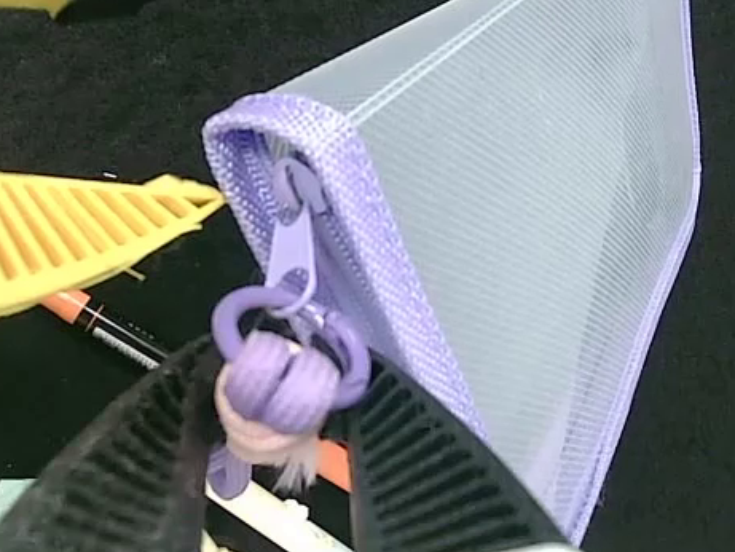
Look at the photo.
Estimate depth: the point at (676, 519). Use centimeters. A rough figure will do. Estimated at 29cm.
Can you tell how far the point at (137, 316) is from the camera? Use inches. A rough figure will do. Close to 9in.
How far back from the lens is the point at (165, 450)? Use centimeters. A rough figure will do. Approximately 10cm.
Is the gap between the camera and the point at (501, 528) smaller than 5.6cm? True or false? False.
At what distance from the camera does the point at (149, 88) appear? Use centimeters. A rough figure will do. I'd estimate 24cm.
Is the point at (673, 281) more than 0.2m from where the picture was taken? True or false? True.
